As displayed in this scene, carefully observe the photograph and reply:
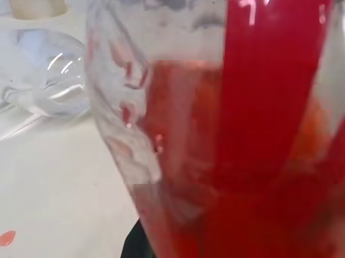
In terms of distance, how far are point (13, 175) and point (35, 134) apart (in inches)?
1.99

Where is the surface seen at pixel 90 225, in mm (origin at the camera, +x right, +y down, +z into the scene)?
(-47, 56, 177)

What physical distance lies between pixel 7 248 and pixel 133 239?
0.135 m

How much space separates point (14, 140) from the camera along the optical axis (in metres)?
0.260

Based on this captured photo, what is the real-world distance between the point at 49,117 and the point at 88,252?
15.6cm

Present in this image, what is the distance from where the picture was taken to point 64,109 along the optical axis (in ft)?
0.879

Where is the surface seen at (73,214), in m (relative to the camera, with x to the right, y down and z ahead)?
(-0.059, 0.052, 0.186)

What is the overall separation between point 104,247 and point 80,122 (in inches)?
5.43

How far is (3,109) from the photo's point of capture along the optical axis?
1.001ft

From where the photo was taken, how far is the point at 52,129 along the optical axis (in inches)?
10.61

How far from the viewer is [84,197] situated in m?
0.197

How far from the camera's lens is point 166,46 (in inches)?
8.17

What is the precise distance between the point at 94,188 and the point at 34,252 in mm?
53

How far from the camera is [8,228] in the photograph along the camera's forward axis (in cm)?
18.0

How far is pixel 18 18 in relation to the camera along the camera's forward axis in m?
0.637

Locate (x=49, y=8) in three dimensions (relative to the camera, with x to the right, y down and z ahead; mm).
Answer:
(-243, -240, 637)

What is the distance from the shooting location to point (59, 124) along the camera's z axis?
0.905 feet
